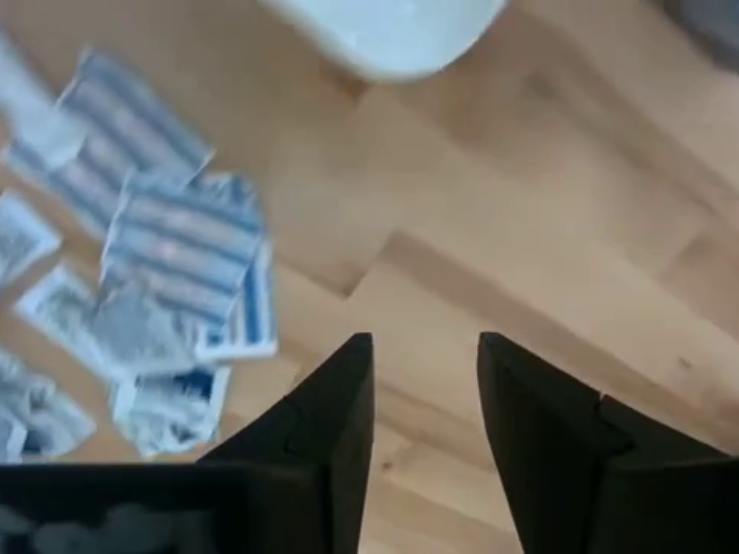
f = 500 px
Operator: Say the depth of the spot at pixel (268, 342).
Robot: 25.6 centimeters.
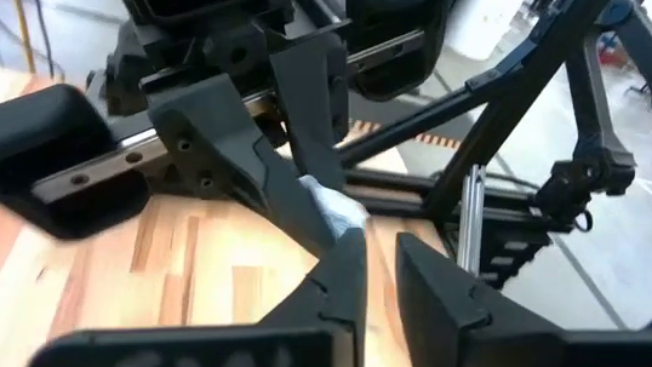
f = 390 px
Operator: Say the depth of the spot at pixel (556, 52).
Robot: 40.2 centimeters.
